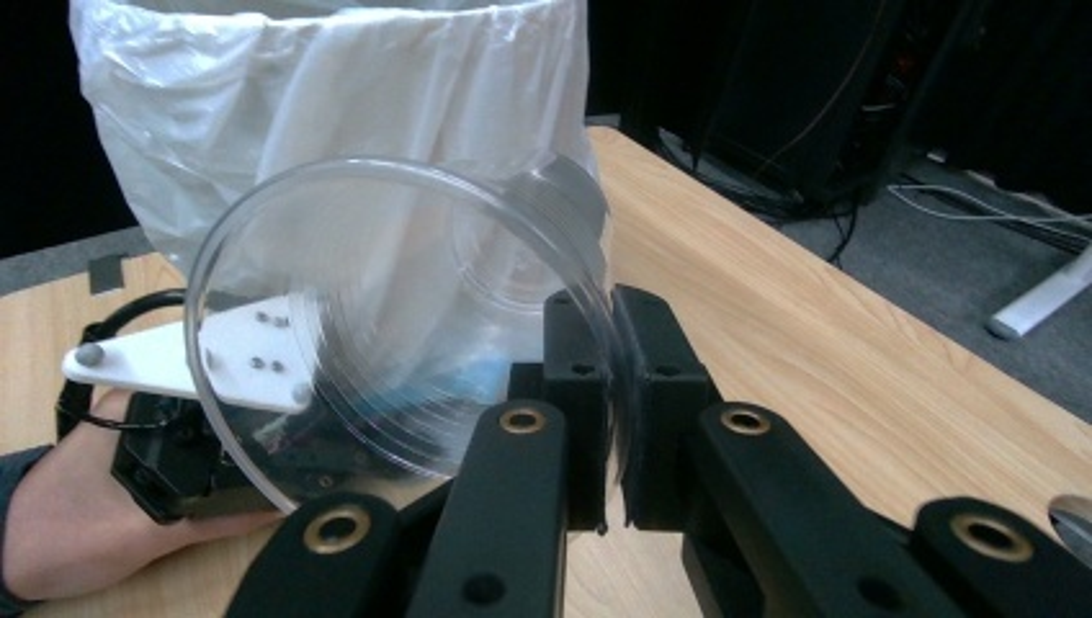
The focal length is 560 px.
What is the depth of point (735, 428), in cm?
7.0
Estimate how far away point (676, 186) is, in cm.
58.0
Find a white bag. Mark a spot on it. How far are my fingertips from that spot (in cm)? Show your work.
Where the fingertips would meet: at (589, 341), depth ≈ 11.2 cm
White bag: at (240, 88), depth ≈ 17.1 cm
Ahead = object depth - fingertip depth = 17.1 - 11.2 = 5.9 cm
Right of the fingertips ≈ -10.2 cm
Down from the fingertips ≈ -7.4 cm
Distance = √(ahead² + right² + down²) = √(5.9² + (-10.2)² + (-7.4)²) = 13.9 cm
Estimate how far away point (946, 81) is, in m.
1.337
